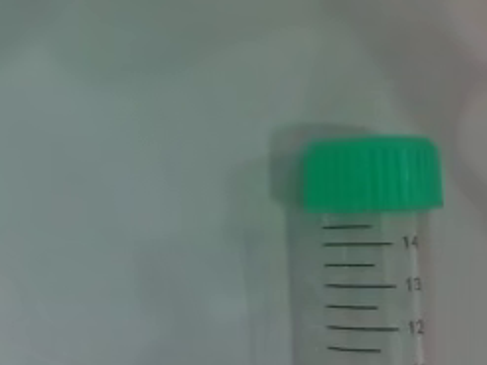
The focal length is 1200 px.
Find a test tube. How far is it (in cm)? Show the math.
Position in the image: (371, 188)
Edge pixels: (294, 332), (426, 332)
Apparent size = 426 − 294 = 132 px
Physical size ≈ 2.1 cm
Distance from the camera = focal length × physical size / apparent size = 1200 × 2.1 / 132 = 19.1 cm
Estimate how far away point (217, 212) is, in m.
0.187
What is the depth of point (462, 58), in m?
0.202
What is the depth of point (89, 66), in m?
0.186
